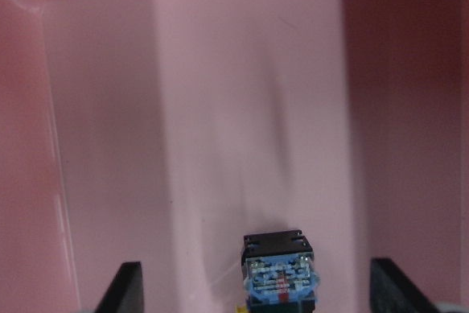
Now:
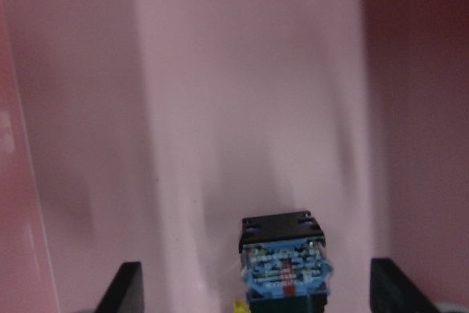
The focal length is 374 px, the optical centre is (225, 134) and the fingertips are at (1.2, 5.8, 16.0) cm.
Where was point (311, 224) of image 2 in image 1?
[302, 242]
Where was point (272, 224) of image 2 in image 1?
[269, 240]
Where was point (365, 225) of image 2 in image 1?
[347, 243]
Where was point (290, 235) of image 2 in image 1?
[285, 250]
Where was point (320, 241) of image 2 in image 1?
[309, 256]
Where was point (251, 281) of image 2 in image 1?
[252, 289]
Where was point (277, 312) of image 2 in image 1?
out of view
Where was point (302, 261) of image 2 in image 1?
[294, 272]
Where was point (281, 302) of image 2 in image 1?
[277, 308]
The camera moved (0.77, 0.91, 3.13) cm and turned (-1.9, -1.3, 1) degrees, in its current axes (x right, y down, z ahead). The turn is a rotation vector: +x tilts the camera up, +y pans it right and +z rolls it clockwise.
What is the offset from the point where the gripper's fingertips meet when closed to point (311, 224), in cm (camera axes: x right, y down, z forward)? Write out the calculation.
Match in image 1: (302, 242)
Lens distortion: small
With the camera's turn undone = (302, 242) rotated by (1.9, 1.3, -1) degrees = (312, 228)
Shift in y = 228 - 224 = 4 px, too small to triangulate
Depth by eye ≈ 15.6 cm
Right of the camera = (x - centre x) · depth / focal length = (311 - 225) · 15.6 / 374 = 3.6 cm
Down from the camera = (y - centre y) · depth / focal length = (224 - 134) · 15.6 / 374 = 3.8 cm
Offset = (right, down, depth) - fingertips = (3.6, 3.8, 15.6) - (1.2, 5.8, 16.0) = (2.4, -2.0, -0.4) cm
Would closing now pinch that exact spot? no
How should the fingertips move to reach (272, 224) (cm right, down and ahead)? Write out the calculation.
Match in image 1: (269, 240)
Lens distortion: small
With the camera's turn undone = (269, 240) rotated by (1.9, 1.3, -1) degrees = (279, 226)
Shift in x = 279 - 272 = 7 px, too small to triangulate
Depth by eye ≈ 16.3 cm
Right of the camera = (x - centre x) · depth / focal length = (272 - 225) · 16.3 / 374 = 2.0 cm
Down from the camera = (y - centre y) · depth / focal length = (224 - 134) · 16.3 / 374 = 3.9 cm
Offset = (right, down, depth) - fingertips = (2.0, 3.9, 16.3) - (1.2, 5.8, 16.0) = (0.8, -1.9, 0.3) cm
Would closing now pinch that exact spot? no
